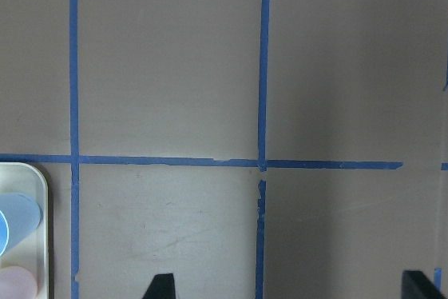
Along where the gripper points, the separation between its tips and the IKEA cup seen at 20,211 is 25.6 centimeters.
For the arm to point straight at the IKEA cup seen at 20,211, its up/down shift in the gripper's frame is 4.6 centimeters down.
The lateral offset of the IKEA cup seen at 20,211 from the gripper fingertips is 28.6 centimeters to the left.
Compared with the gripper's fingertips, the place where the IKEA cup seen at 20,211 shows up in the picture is higher.
